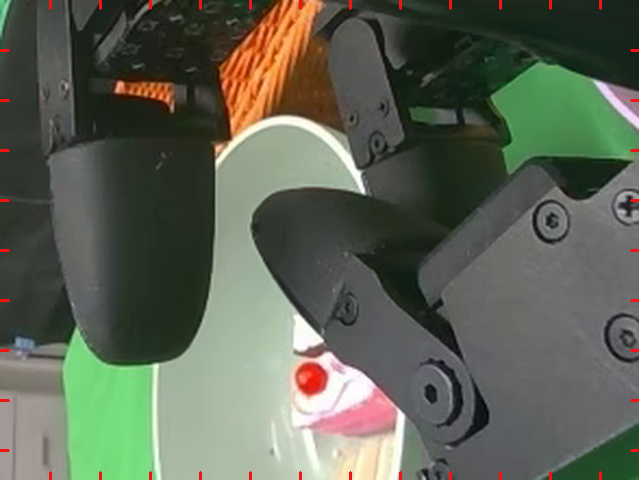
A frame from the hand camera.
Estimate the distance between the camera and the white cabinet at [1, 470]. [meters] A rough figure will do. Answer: Approx. 2.29 meters
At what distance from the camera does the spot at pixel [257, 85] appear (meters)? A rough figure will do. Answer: Approx. 0.38 meters
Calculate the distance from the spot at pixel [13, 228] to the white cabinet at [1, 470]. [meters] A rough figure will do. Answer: Approx. 1.29 meters
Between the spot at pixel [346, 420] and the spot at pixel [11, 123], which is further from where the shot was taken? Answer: The spot at pixel [11, 123]
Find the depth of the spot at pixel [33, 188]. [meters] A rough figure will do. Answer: Approx. 1.21 meters
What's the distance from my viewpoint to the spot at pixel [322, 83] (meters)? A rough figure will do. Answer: Approx. 0.37 meters
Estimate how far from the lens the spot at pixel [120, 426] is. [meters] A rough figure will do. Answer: Approx. 0.71 meters
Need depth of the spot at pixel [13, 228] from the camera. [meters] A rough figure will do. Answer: Approx. 1.25 meters
